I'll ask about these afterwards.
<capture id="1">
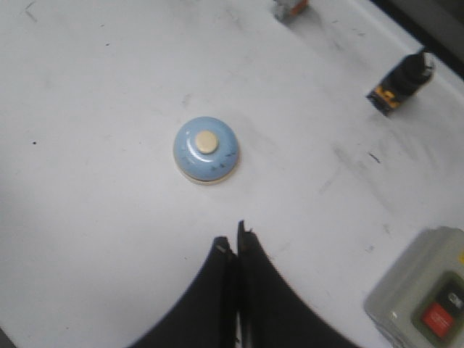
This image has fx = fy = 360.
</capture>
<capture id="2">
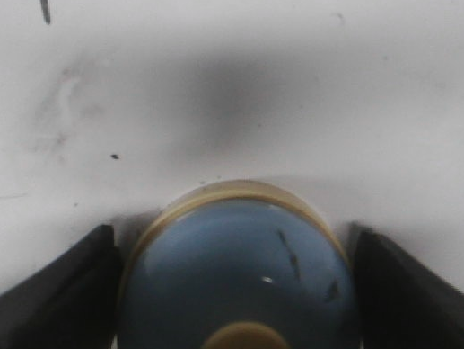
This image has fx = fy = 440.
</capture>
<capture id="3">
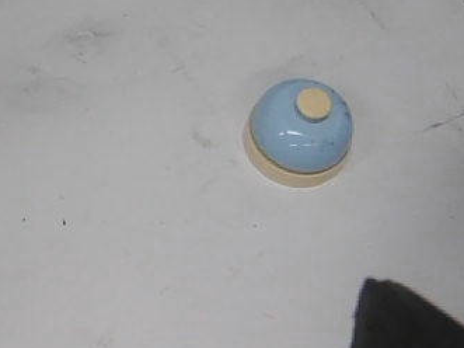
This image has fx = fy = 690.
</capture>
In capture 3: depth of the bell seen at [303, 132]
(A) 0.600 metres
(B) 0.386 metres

B

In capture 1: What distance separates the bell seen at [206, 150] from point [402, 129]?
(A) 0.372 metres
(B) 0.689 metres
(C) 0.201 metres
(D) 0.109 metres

C

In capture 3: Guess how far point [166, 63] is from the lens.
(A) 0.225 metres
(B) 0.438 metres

B

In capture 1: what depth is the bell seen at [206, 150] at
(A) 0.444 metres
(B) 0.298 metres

B

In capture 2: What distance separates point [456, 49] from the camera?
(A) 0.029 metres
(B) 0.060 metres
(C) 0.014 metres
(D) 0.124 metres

D

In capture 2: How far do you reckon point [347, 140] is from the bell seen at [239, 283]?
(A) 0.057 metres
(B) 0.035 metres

A

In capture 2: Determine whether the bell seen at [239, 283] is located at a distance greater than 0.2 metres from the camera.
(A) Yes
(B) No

B

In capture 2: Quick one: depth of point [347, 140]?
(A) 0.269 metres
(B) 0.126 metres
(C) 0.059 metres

B

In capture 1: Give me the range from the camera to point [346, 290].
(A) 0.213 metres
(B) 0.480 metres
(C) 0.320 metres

C

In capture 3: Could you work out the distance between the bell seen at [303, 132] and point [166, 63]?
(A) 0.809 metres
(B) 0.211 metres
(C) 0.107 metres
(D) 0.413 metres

C

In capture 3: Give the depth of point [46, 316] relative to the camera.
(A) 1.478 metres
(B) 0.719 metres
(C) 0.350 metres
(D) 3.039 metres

C

